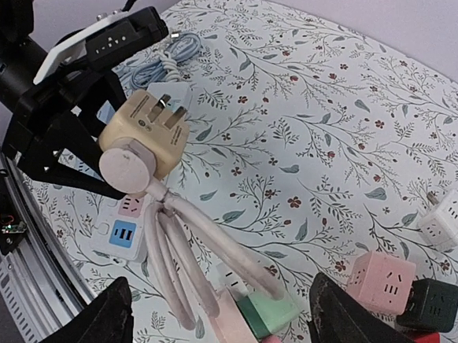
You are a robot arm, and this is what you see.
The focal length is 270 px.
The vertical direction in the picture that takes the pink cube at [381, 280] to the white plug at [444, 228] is up.
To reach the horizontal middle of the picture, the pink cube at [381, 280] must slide left.
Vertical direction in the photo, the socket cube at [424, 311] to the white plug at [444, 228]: up.
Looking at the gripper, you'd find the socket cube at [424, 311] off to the right in this shot.
